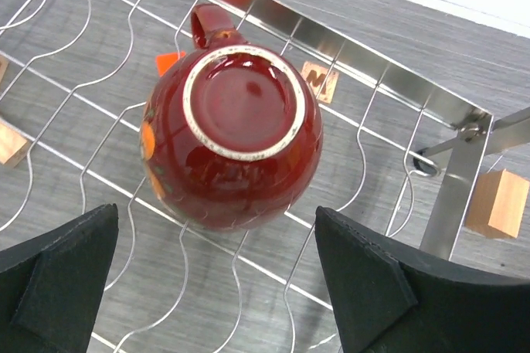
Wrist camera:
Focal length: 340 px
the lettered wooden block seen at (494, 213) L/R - Right
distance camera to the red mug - 14.6 centimetres
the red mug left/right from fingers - Right 0.6 centimetres
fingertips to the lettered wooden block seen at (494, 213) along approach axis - 5.8 centimetres
